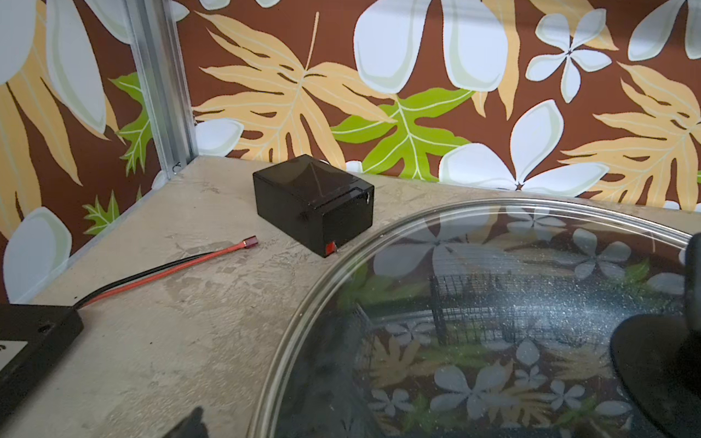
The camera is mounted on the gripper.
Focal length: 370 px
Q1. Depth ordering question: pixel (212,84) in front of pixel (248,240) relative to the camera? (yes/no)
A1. no

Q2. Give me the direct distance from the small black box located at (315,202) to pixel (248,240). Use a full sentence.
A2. Pixel (248,240) lies at a distance from the small black box located at (315,202) of about 70 millimetres.

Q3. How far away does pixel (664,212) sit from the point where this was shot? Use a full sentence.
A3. The depth of pixel (664,212) is 442 millimetres.

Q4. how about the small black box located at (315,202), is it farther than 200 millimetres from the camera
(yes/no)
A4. yes

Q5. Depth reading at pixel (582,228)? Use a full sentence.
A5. The range from the camera to pixel (582,228) is 234 millimetres.

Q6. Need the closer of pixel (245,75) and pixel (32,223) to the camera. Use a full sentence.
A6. In the comparison between pixel (245,75) and pixel (32,223), the closer to the camera is pixel (32,223).

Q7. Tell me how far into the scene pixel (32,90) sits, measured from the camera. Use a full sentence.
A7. The image puts pixel (32,90) at a depth of 348 millimetres.

